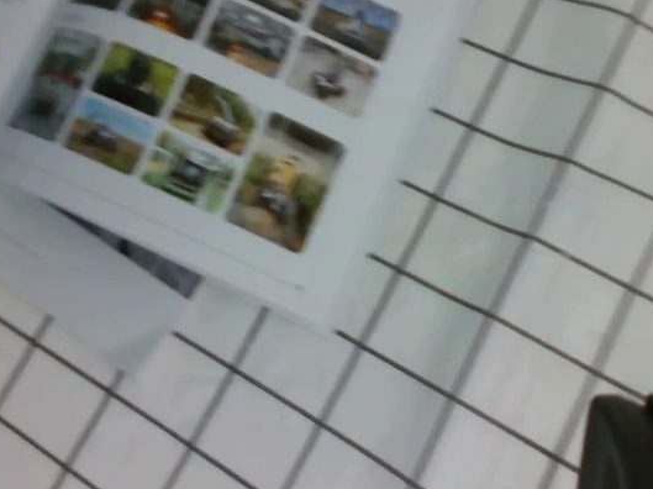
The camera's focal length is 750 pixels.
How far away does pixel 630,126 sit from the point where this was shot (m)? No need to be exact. 0.35 m
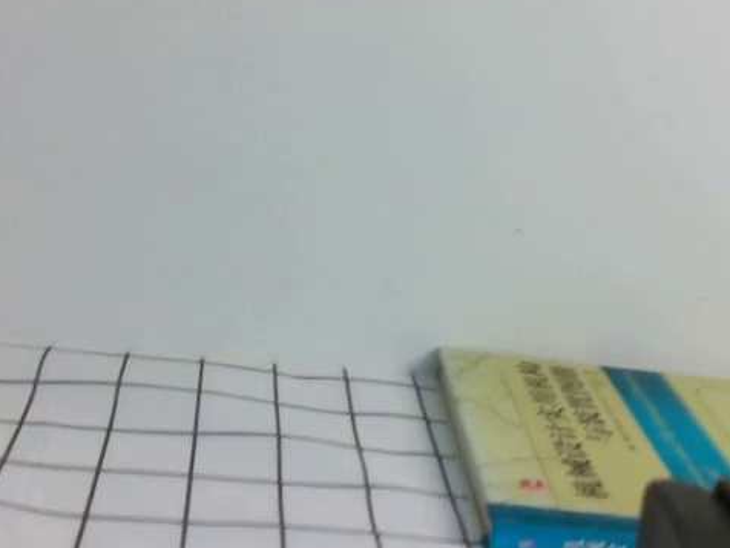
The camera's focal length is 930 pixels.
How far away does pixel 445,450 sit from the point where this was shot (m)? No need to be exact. 0.56 m
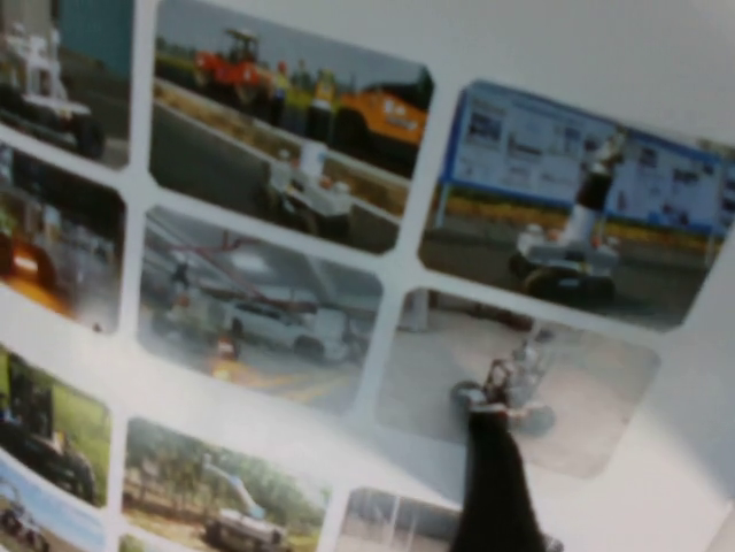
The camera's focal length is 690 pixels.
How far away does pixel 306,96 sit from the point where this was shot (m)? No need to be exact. 0.10 m
